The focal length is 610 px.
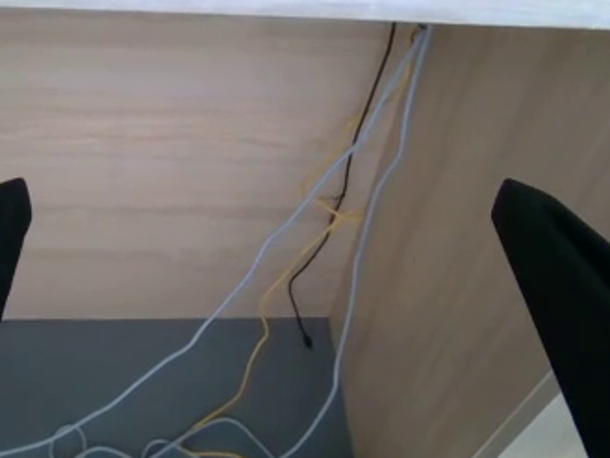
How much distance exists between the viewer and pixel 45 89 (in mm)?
800

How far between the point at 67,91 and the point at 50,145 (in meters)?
0.103

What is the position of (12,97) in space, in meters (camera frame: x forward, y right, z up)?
(0.801, -0.410, 0.185)

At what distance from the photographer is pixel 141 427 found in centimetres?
106.4

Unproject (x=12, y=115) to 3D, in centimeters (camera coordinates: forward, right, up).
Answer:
(82.0, -41.9, 16.2)

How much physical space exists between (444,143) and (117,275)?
25.44 inches

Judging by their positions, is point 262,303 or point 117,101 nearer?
point 117,101

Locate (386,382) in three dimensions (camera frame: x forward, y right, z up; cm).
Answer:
(96.4, 12.2, -23.8)

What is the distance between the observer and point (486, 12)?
0.289 meters

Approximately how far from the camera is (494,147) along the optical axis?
2.216 feet

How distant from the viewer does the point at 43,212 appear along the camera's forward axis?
966 mm

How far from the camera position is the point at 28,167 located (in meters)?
0.897

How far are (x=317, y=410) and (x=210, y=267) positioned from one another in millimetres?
331

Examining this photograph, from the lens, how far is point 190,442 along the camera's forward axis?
106.5 cm

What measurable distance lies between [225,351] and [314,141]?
47.3cm

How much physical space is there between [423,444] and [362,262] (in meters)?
0.322

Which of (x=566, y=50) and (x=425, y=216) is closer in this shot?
(x=566, y=50)

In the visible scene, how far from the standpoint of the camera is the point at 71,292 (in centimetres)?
112.6

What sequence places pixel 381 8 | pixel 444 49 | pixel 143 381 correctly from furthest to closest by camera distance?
pixel 143 381, pixel 444 49, pixel 381 8

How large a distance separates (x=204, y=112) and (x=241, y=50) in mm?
111

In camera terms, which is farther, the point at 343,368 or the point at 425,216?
the point at 343,368

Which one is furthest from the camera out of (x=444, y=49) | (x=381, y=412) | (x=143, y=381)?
(x=143, y=381)

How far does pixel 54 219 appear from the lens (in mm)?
981
